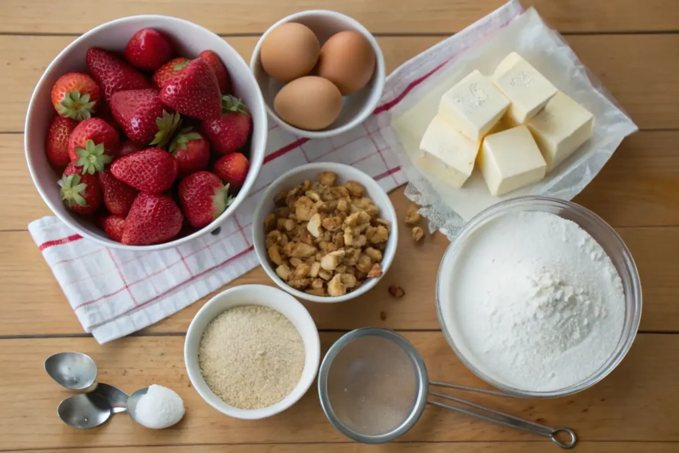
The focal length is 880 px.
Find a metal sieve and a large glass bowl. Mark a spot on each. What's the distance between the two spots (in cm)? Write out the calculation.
Metal sieve: pixel (394, 390), depth: about 77.3 cm
Large glass bowl: pixel (605, 243), depth: about 78.3 cm
Gap across the image: about 22.9 cm
Depth gap = 78.3 - 77.3 = 1.0 cm
Distance = sqrt(gap across the image^2 + depth gap^2) = sqrt(22.9^2 + 1.0^2) = 22.9 cm
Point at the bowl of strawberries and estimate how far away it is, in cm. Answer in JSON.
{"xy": [144, 132], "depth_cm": 68.8}
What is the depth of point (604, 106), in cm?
81.4
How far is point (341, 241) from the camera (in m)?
0.748
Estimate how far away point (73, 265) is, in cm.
77.6
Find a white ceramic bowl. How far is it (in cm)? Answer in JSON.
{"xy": [117, 42], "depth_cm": 72.1}
